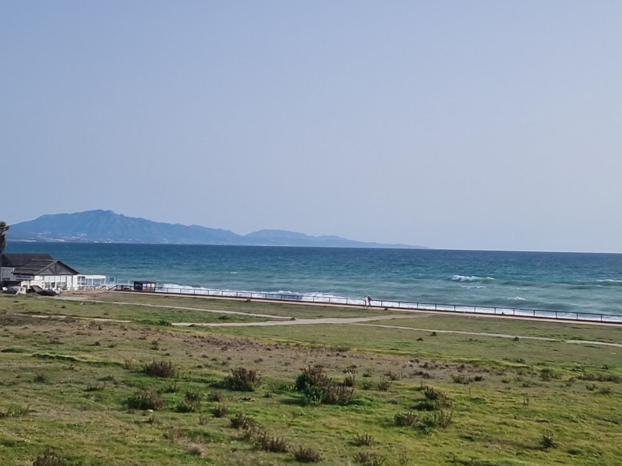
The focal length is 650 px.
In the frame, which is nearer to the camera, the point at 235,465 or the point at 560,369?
the point at 235,465

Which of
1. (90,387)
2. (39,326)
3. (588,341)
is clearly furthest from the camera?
(588,341)

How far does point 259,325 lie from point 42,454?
122ft

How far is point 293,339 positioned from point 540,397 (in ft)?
67.1

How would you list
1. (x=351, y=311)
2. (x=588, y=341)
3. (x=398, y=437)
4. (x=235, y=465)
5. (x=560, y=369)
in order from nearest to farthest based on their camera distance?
(x=235, y=465) < (x=398, y=437) < (x=560, y=369) < (x=588, y=341) < (x=351, y=311)

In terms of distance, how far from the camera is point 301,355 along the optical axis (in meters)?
29.1

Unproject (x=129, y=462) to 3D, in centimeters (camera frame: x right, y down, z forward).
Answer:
(-324, 412, 1164)

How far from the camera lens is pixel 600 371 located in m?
29.6

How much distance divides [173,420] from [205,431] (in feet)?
4.40

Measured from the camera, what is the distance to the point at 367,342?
3976 centimetres

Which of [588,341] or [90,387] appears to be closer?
[90,387]

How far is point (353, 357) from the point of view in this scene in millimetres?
29946

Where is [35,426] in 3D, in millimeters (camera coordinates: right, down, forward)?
(-5684, 3991, 13415)

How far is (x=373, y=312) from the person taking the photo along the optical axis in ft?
217

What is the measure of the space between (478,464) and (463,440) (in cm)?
222

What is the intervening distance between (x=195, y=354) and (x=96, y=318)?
2180 centimetres

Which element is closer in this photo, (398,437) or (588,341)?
(398,437)

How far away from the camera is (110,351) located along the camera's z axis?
2605cm

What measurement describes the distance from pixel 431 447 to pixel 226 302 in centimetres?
5839

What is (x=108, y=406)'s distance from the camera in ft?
51.7

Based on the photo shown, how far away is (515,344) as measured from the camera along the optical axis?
42263mm

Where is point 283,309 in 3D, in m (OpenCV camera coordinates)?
(-2.78, 7.74, 65.53)

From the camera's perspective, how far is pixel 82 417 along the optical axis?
14469 millimetres
